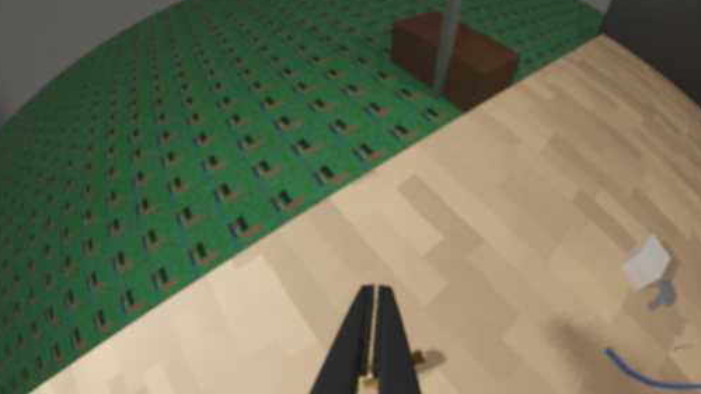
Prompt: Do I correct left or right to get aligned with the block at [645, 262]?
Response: Right.

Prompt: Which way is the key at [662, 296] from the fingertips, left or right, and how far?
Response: Right: 226 mm.

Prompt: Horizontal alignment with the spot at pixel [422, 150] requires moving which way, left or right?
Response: Right.

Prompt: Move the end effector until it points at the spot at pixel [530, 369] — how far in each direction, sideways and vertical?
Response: Right: 90 mm and down: 92 mm.

